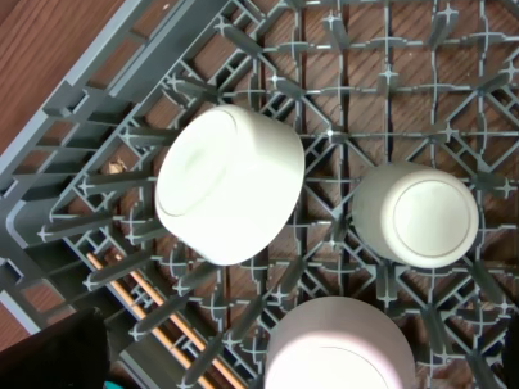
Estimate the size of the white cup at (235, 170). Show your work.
True span ≈ 10.2 cm
Endpoints: (196, 249), (263, 115)
Span in pixels = √((263 - 196)² + (249 - 115)²) = 150 px
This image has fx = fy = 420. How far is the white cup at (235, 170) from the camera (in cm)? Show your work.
Distance from the camera = focal length × true span / span in pixels = 420 × 10.2 / 150 = 28.6 cm
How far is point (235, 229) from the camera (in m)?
0.268
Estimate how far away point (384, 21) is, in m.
0.348
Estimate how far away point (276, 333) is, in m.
0.323
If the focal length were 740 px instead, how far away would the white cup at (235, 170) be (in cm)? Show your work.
Distance from the camera = focal length × true span / span in pixels = 740 × 10.2 / 150 = 50.3 cm
